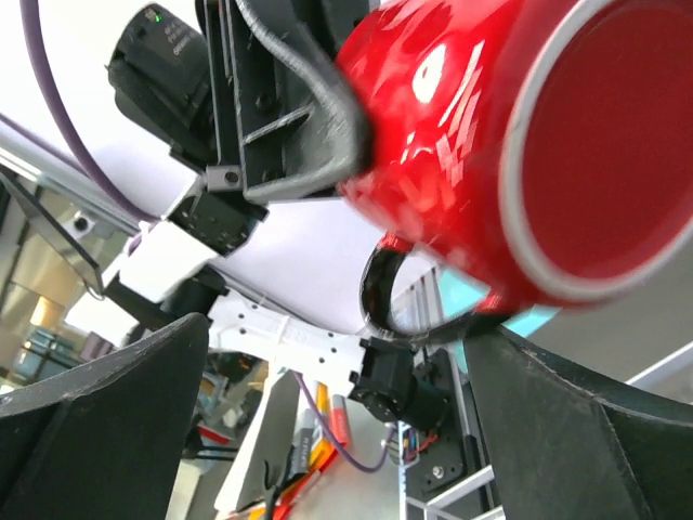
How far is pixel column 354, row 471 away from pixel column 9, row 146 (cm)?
Roughly 80.3 centimetres
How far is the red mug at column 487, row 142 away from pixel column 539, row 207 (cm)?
Roughly 1.7 centimetres
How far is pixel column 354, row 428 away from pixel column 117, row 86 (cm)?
Roughly 65.9 centimetres
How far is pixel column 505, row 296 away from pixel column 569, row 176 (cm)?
Roughly 2.8 centimetres
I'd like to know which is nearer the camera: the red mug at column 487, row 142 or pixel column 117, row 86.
The red mug at column 487, row 142
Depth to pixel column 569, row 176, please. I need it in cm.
Roughly 7.9 centimetres
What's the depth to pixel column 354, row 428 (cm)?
Roughly 74.8 centimetres
